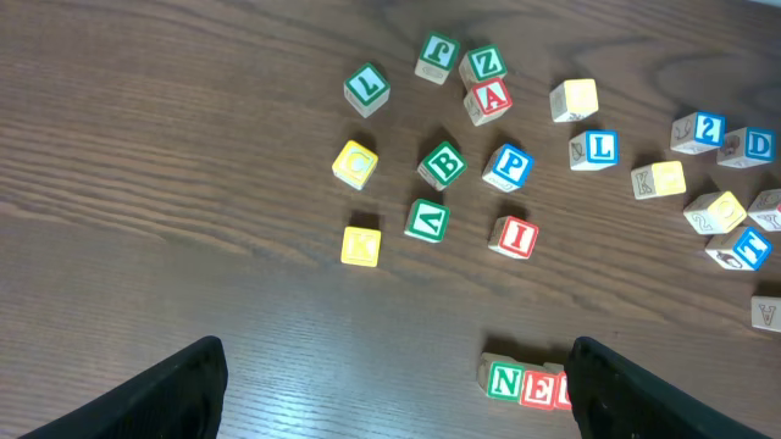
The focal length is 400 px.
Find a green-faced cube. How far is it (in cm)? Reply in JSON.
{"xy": [367, 87], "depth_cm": 34.4}
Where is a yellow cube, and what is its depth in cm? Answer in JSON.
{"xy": [361, 238], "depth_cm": 33.2}
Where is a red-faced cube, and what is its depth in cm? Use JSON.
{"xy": [514, 237], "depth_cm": 34.4}
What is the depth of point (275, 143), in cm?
36.3
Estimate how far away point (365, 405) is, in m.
0.35
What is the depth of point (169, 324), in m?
0.34
